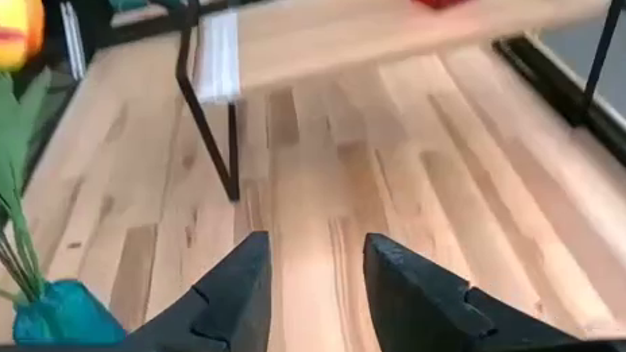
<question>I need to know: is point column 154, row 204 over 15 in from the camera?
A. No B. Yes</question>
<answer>B.</answer>
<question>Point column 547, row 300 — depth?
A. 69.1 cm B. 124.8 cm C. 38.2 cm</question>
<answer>C.</answer>
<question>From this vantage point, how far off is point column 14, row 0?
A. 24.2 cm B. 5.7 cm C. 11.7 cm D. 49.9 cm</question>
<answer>A.</answer>
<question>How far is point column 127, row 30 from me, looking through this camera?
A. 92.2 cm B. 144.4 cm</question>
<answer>A.</answer>
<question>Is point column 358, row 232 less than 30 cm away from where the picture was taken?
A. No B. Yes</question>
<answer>A.</answer>
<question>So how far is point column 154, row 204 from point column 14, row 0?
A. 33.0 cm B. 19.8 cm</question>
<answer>A.</answer>
